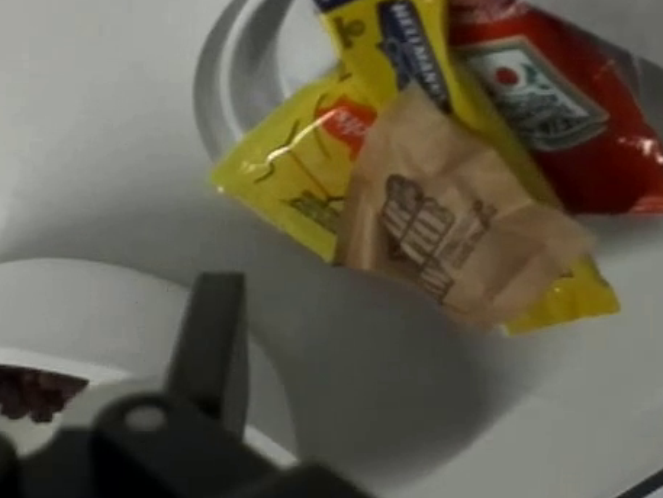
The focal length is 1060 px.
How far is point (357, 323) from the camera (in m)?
0.300
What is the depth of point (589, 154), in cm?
22.1
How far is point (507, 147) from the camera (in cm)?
21.7
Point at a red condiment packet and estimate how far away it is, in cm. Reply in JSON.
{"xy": [546, 71], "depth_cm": 20.7}
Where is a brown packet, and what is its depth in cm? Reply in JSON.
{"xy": [443, 227], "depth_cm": 21.9}
